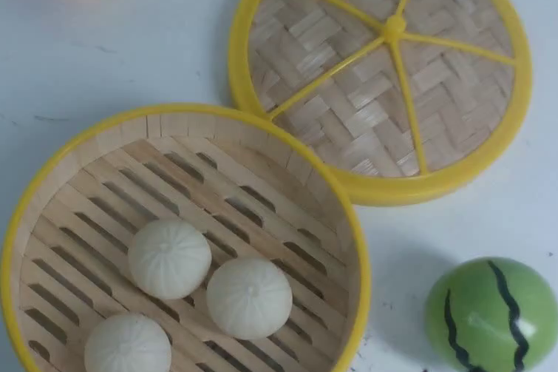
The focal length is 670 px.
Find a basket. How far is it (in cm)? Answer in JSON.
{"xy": [199, 163], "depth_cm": 45.3}
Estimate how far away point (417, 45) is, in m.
0.453
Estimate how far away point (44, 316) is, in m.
0.428
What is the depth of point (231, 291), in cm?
39.1
